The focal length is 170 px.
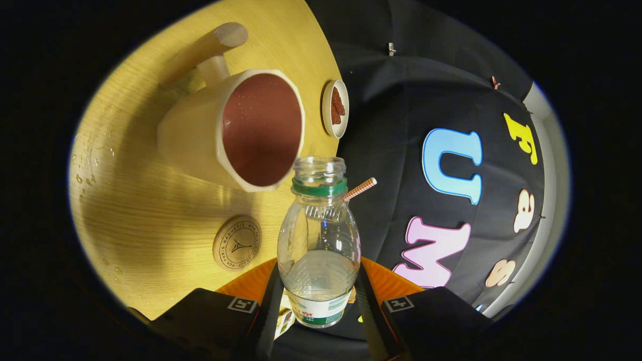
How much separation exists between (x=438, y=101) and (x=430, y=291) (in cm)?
86.2

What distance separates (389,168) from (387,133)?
0.531 ft

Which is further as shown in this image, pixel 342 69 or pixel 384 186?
pixel 342 69

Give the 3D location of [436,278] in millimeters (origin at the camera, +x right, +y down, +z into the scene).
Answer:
(469, 444, 463)

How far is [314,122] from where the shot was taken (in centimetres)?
41.2

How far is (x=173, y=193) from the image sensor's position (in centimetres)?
12.6

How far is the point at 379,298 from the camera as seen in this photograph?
2.76 inches

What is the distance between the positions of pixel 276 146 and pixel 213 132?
6.0 centimetres

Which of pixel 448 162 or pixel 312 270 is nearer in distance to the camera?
pixel 312 270

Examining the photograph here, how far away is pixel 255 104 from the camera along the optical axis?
0.346ft

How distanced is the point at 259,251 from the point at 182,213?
17.0 centimetres

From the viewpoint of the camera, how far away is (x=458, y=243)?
1.529 feet

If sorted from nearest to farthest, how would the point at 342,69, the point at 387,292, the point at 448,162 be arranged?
1. the point at 387,292
2. the point at 448,162
3. the point at 342,69

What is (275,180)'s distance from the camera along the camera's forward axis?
95 millimetres

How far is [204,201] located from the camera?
16.7cm

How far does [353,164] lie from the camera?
25.48 inches

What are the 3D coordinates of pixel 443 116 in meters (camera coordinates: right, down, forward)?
(0.529, -0.328, 0.560)
